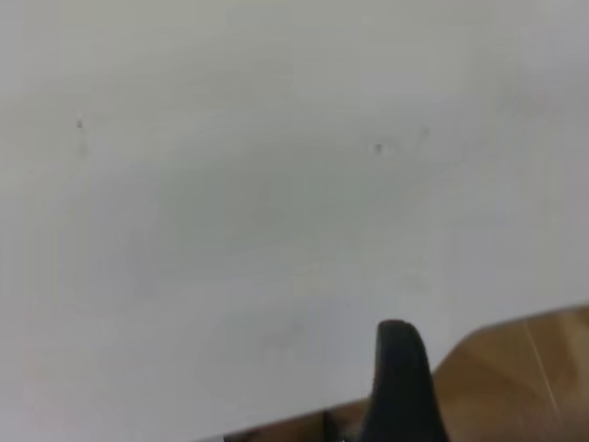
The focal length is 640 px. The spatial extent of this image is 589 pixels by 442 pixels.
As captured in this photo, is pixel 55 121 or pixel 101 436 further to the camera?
pixel 55 121

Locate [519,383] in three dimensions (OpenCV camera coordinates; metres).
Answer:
(0.436, 0.315, 1.257)

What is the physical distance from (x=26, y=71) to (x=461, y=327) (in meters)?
0.363

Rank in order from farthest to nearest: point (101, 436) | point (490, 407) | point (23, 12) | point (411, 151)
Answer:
point (490, 407) > point (23, 12) > point (411, 151) > point (101, 436)

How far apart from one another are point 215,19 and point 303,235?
0.183 metres

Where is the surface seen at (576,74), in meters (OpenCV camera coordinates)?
(0.202, -0.105, 0.464)

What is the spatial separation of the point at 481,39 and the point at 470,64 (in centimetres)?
2.3

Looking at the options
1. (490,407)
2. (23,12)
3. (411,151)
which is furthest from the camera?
(490,407)

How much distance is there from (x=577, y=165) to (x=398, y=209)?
12.7 centimetres

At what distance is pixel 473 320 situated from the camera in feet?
1.371

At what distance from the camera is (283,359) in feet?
1.369

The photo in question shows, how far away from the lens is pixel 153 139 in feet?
1.531

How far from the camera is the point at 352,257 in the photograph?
0.434 meters

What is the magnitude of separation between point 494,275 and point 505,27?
0.187 m

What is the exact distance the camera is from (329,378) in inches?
16.23

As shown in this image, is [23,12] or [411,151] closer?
[411,151]

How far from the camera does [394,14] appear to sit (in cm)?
48.5

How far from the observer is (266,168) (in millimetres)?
456

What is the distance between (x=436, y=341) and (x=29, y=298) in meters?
0.271

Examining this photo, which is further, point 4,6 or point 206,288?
point 4,6

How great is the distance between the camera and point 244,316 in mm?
426

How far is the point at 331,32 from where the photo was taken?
0.483 meters

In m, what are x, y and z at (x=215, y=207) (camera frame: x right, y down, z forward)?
(-0.055, -0.010, 0.450)
